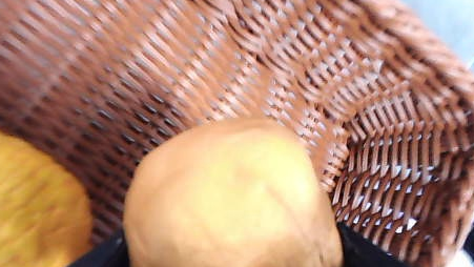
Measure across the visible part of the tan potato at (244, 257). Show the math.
Actual size ≈ 5.9 cm
Edge pixels: (130, 260), (341, 255)
Size in the image = sqrt((341 - 130)^2 + (260 - 255)^2) = 211 px
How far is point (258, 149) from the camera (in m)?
0.128
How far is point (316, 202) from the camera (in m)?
0.131
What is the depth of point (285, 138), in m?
0.134
